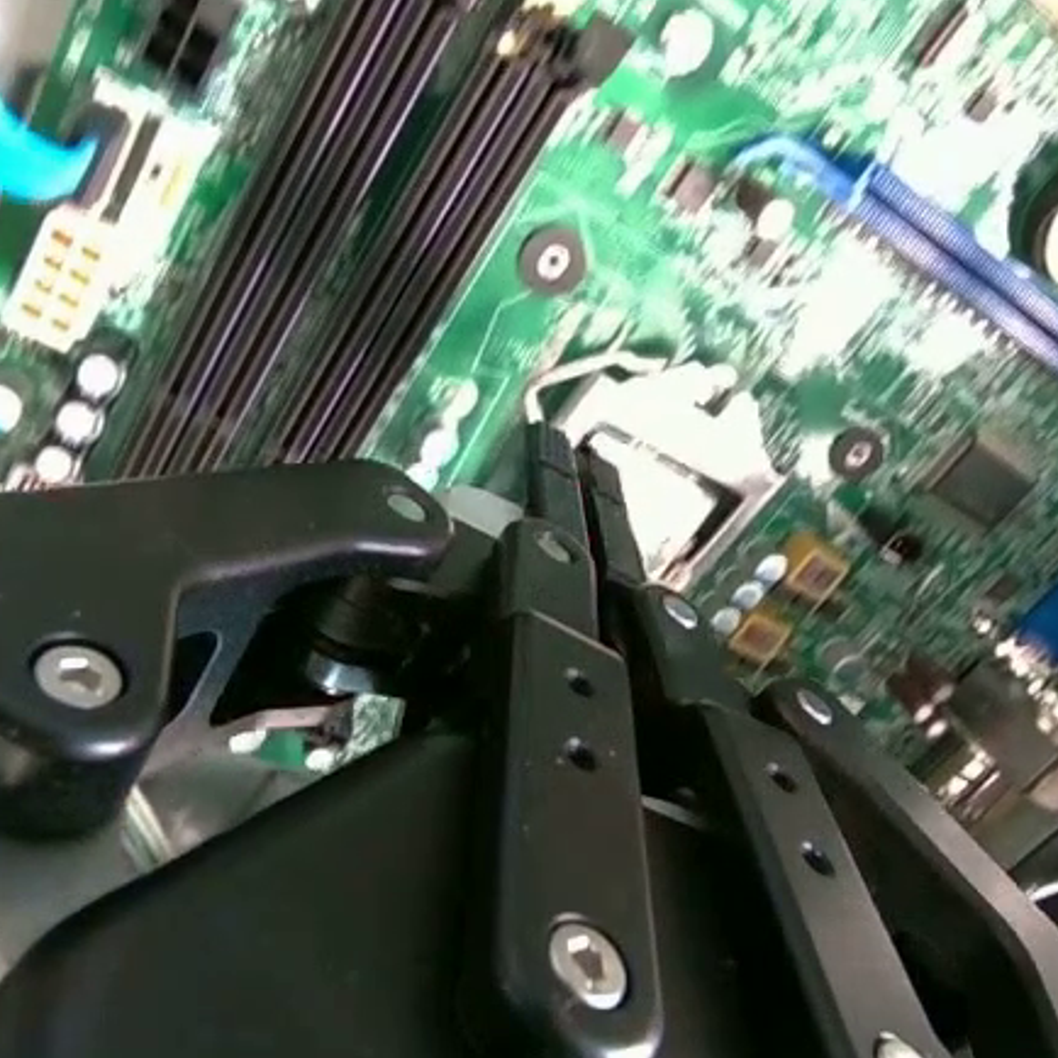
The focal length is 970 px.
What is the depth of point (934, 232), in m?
0.16
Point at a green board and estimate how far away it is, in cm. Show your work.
Pixel: (832, 335)
Edges: (718, 611), (1042, 24)
Size in the image = sqrt((1042 - 718)^2 + (611 - 24)^2) = 670 px
Actual size ≈ 11.3 cm
Distance from the camera = focal length * actual size / size in the image = 970 * 11.3 / 670 = 16.4 cm
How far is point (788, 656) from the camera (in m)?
0.21
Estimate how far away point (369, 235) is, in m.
0.15
